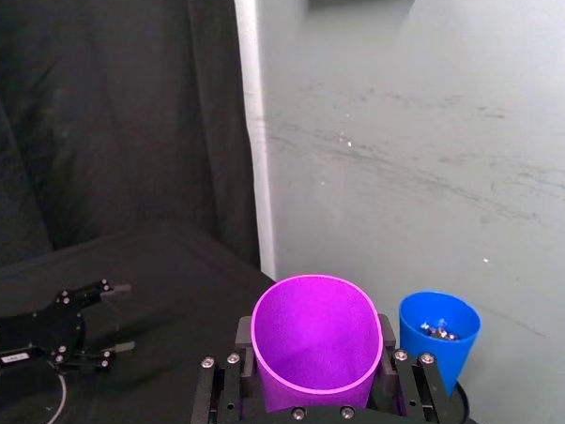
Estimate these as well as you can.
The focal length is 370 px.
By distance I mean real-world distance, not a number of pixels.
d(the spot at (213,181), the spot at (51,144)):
365 mm
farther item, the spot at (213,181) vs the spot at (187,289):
the spot at (213,181)
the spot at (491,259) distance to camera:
606 mm
